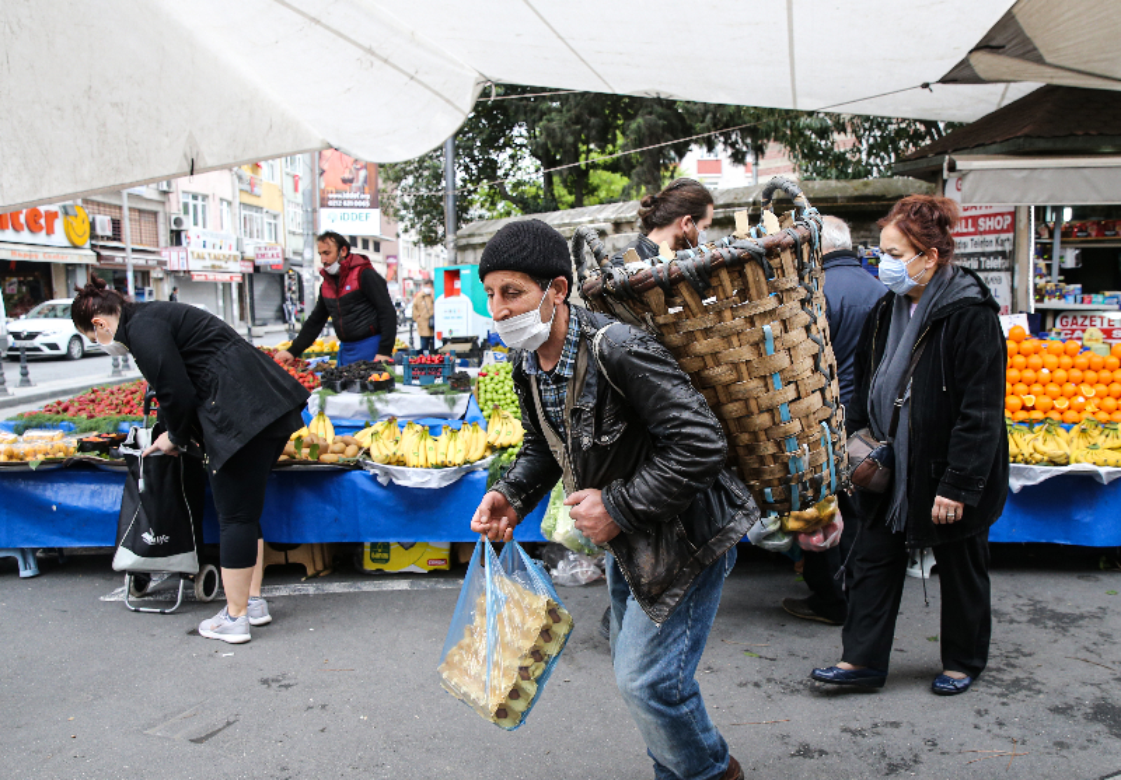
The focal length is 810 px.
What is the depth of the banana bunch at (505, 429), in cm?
495.7
